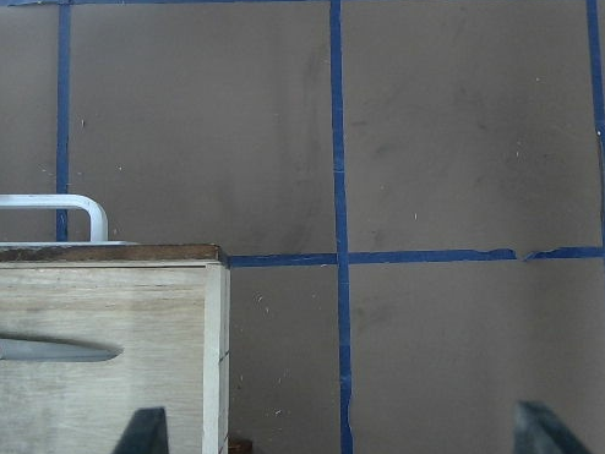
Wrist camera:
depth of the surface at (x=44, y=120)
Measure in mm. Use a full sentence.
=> From the lens, the surface at (x=44, y=120) is about 495 millimeters away.
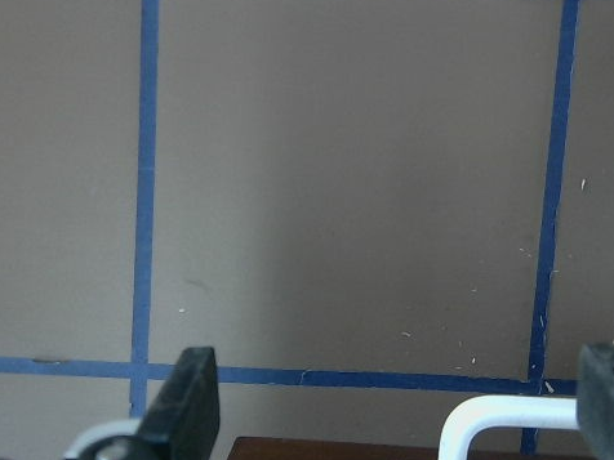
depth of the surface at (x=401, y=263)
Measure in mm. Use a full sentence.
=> From the lens, the surface at (x=401, y=263) is about 358 millimeters away.
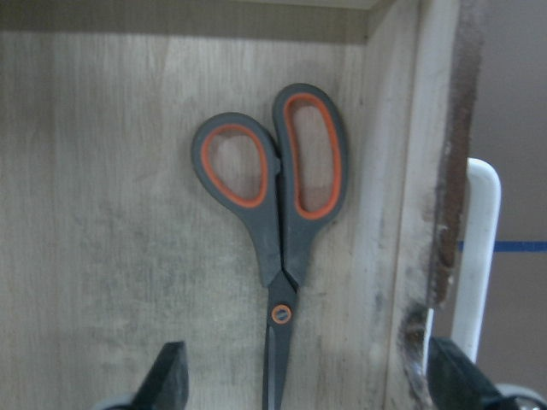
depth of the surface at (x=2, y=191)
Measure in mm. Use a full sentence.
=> From the lens, the surface at (x=2, y=191) is about 195 millimeters away.
